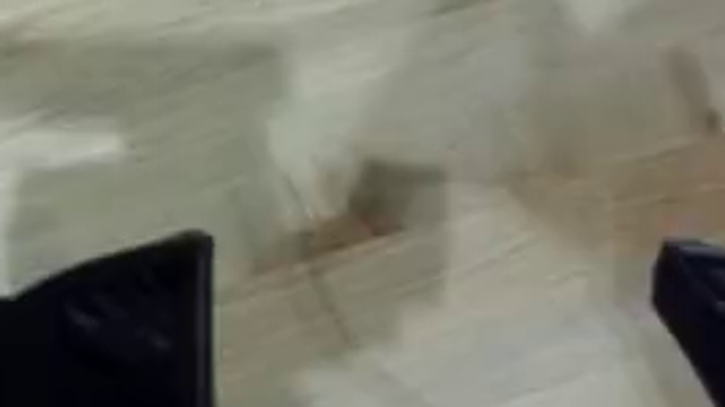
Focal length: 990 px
Checking: how far is pixel 69,234 from pixel 571,90?
[A] 70 inches [B] 19 inches [C] 36 inches [D] 10 inches
=> D
Find the distance between pixel 194,128 and pixel 308,12.
[A] 10 inches [B] 3 inches [C] 6 inches
=> B
what depth is pixel 308,12 at
[A] 26 inches [B] 18 inches [C] 8 inches [D] 12 inches
=> B
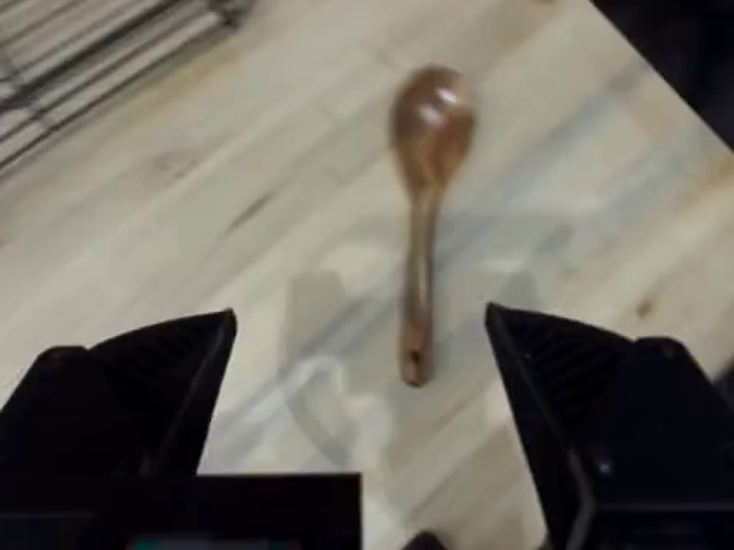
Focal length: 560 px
Checking: how far is pixel 23,225 from pixel 483,57?
[A] 16 inches [B] 35 inches [C] 7 inches [D] 3 inches
=> A
Find the distance between pixel 557,234 and pixel 563,119.
[A] 12 inches [B] 20 inches [C] 7 inches [D] 4 inches
=> D
what depth is pixel 483,57 at
[A] 19 inches [B] 5 inches [C] 36 inches [D] 10 inches
=> A
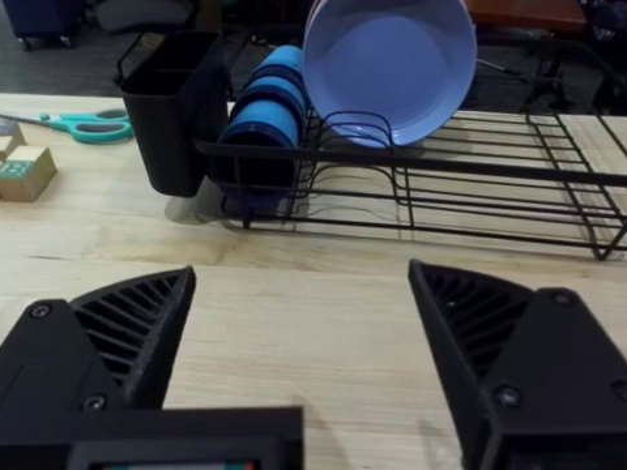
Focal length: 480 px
Checking: how far is pixel 395,118 from pixel 97,63?
[A] 122 inches [B] 249 inches [C] 506 inches [D] 60 inches
=> A
Find the distance between pixel 581,78 and pixel 285,380.
[A] 59 inches [B] 124 inches [C] 28 inches
=> B
what depth is pixel 285,380 at
[A] 8 inches [B] 13 inches [C] 6 inches
=> B
